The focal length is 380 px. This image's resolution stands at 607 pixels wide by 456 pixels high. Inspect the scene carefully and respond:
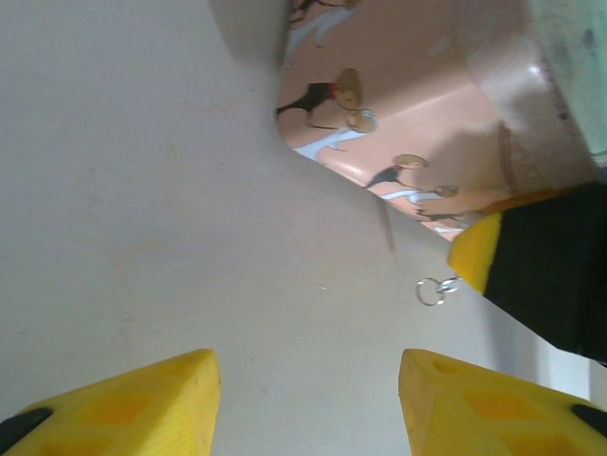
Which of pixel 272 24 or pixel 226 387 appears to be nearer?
pixel 226 387

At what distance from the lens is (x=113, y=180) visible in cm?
10.9

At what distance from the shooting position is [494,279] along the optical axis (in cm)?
15.0

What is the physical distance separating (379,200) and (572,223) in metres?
0.089

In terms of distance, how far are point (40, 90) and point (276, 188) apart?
0.268 ft

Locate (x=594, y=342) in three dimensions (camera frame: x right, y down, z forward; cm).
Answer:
(9.8, 3.9, 12.6)

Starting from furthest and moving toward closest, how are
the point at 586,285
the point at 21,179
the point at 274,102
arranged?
the point at 274,102, the point at 586,285, the point at 21,179

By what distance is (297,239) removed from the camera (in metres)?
0.158

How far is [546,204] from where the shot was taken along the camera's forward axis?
143mm

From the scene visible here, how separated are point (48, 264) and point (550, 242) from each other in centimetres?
16.3

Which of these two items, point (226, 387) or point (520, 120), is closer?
point (520, 120)

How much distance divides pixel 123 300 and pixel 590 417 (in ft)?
0.361

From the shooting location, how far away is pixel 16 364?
91mm

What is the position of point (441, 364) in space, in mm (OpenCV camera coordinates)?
(30, 29, 81)

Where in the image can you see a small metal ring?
(432,289)

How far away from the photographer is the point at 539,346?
0.395 m

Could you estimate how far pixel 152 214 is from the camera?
116mm

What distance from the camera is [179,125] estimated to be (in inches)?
4.87
